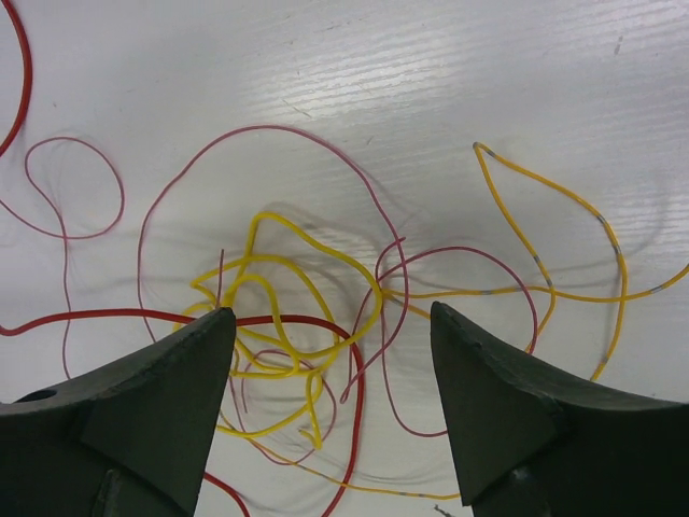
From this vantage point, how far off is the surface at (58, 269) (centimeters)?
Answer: 27.0
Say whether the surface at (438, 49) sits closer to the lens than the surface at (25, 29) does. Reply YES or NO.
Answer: YES.
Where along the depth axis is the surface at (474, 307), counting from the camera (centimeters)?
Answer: 18.1
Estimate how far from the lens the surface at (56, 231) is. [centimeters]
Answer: 25.7
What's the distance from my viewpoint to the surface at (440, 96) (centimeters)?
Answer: 15.6
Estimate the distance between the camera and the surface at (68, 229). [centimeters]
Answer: 25.3
